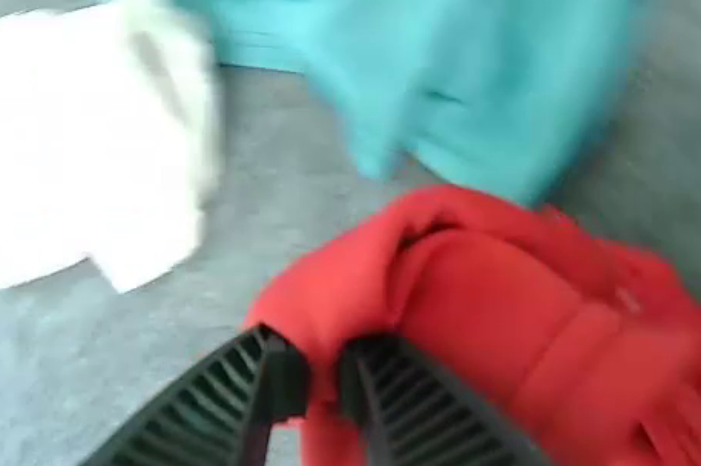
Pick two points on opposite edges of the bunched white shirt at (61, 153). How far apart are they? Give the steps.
Physical size ≈ 12.3 cm
Opposite edges: (61, 13), (61, 269)
Size in the image = 269 − 13 = 256 px
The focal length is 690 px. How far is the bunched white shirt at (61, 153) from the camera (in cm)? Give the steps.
Distance from the camera = focal length × physical size ÷ size in the image = 690 × 12.3 ÷ 256 = 33.2 cm
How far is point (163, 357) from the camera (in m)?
0.322
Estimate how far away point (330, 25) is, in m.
0.279
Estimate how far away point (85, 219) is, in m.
0.323
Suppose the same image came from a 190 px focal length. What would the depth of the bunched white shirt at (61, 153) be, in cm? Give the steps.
Distance from the camera = focal length × physical size ÷ size in the image = 190 × 12.3 ÷ 256 = 9.1 cm
